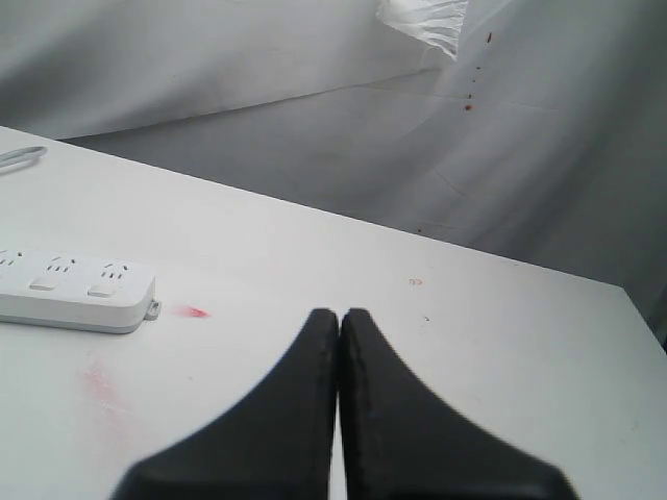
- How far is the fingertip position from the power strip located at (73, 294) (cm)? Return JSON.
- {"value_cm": 34.4}
